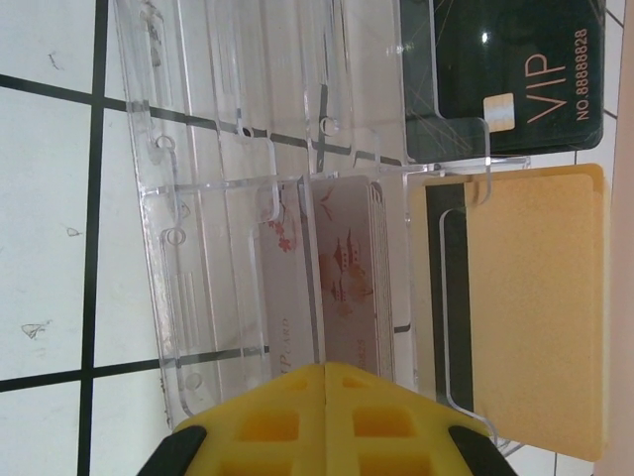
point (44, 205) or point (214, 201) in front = point (44, 205)
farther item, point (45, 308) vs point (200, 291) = point (200, 291)
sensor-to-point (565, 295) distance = 4.6 inches
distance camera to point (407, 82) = 5.1 inches
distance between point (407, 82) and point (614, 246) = 17.0 inches
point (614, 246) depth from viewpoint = 17.1 inches
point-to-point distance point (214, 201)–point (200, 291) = 1.5 inches
